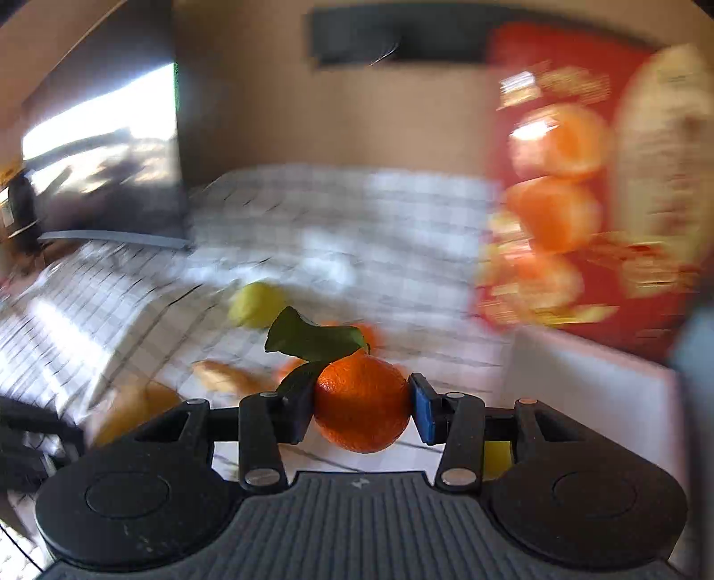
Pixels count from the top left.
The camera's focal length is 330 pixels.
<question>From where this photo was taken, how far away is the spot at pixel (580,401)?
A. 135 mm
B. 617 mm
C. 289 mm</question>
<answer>C.</answer>
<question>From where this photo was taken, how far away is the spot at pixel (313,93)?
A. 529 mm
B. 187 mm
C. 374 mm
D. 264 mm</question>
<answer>C.</answer>
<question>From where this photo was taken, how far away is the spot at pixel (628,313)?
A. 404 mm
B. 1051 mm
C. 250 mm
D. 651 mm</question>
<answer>C.</answer>
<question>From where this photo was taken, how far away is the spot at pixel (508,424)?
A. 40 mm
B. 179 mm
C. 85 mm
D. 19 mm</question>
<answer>C.</answer>
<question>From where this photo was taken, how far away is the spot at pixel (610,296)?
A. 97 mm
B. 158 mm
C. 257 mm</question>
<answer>C.</answer>
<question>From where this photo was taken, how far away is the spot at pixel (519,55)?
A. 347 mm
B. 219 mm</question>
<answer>B.</answer>
